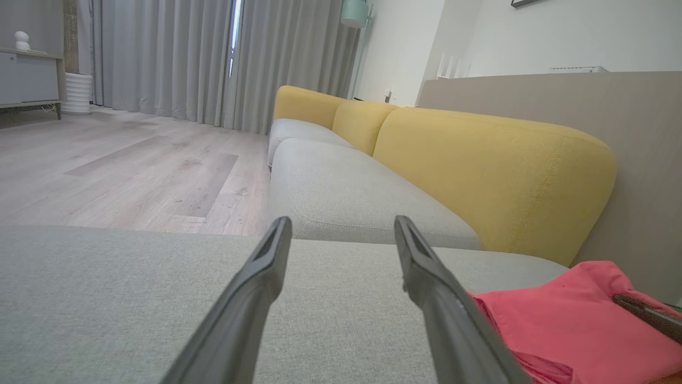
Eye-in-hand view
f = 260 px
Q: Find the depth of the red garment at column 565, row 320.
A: 25.1 centimetres
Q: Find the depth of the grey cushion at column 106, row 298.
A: 22.1 centimetres
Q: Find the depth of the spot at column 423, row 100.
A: 177.9 centimetres
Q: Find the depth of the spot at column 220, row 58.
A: 306.8 centimetres
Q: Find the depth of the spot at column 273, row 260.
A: 8.1 centimetres
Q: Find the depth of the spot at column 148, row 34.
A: 281.3 centimetres
